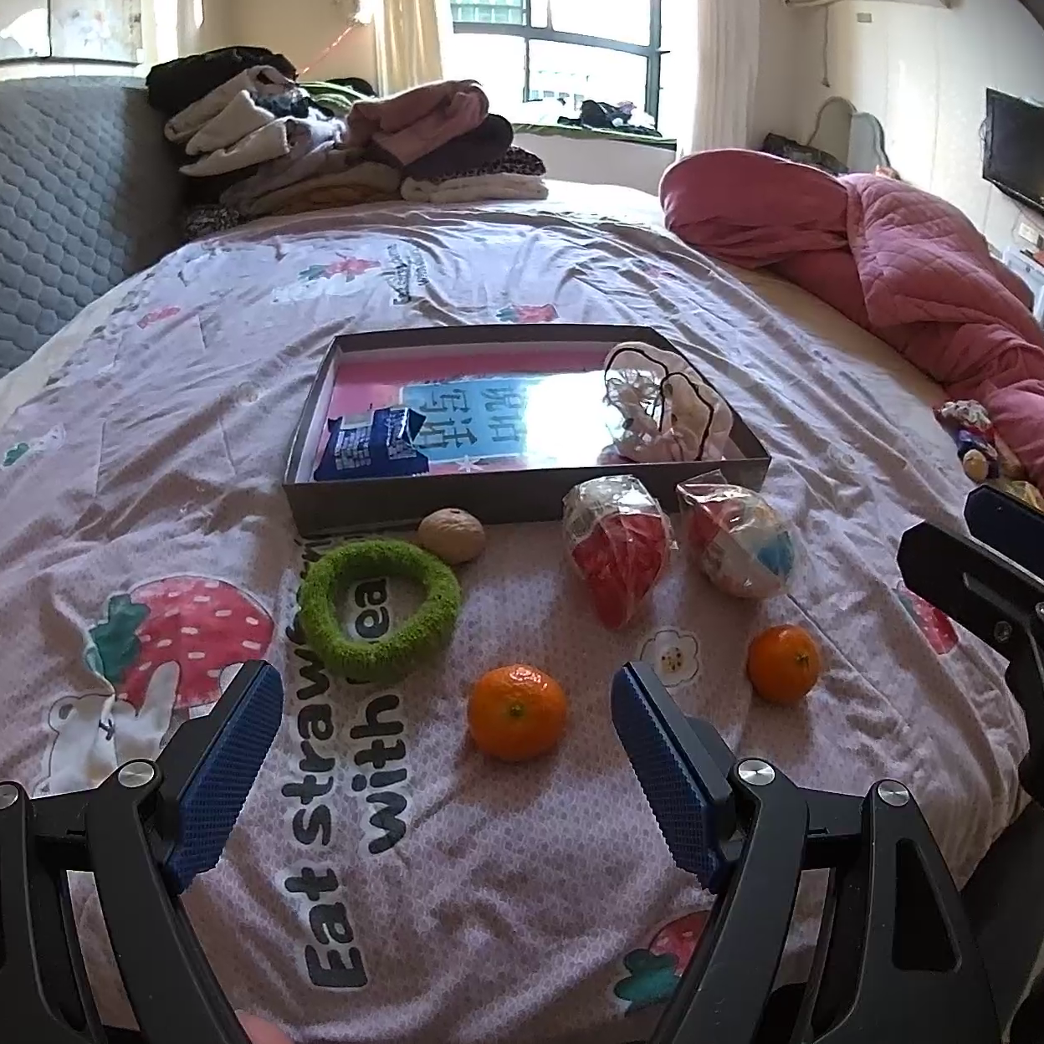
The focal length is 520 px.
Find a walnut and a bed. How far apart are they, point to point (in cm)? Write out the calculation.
Walnut: pixel (452, 534), depth: about 25.5 cm
Bed: pixel (42, 458), depth: about 34.9 cm
Gap in the image plane: about 36.9 cm
Depth gap = 34.9 - 25.5 = 9.4 cm
Total distance = sqrt(gap in the image plane^2 + depth gap^2) = sqrt(36.9^2 + 9.4^2) = 38.1 cm
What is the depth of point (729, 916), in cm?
4.4
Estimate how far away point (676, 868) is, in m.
0.151
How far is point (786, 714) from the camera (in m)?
0.198
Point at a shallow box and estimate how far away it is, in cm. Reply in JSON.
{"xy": [526, 493], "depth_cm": 28.2}
